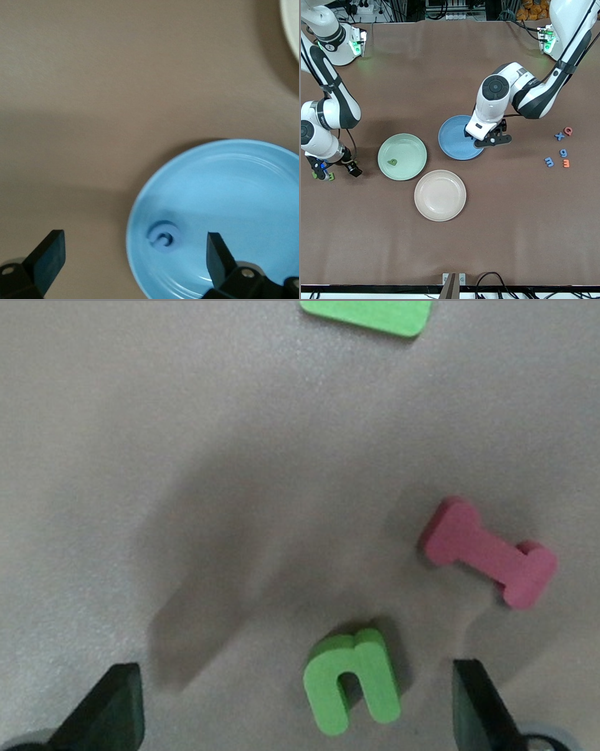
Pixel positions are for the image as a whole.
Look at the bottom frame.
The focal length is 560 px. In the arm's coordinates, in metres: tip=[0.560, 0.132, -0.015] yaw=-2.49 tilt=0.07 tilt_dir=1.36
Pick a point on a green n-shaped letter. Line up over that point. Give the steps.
Green n-shaped letter: at (378, 675)
Spot straight below the gripper: (298, 672)
Error right in the picture ≈ 0.024 m
Error up in the picture ≈ 0.008 m
Picture right, in the arm's axes = (cos(yaw), sin(yaw)) = (cos(-2.49), sin(-2.49)) = (-0.795, -0.606)
Picture up, in the arm's axes = (-sin(yaw), cos(yaw)) = (0.606, -0.795)
Move = error right × picture right + error up × picture up = 0.024 × (-0.795, -0.606) + 0.008 × (0.606, -0.795) = (-0.014, -0.021) m
Target = tip + move = (0.560, 0.132) + (-0.014, -0.021) = (0.546, 0.111) m
Length of the move = √((-0.014)² + (-0.021)²) = 0.025 m
Lined up already (within 0.02 m)? 0.025 ≥ 0.02, so no
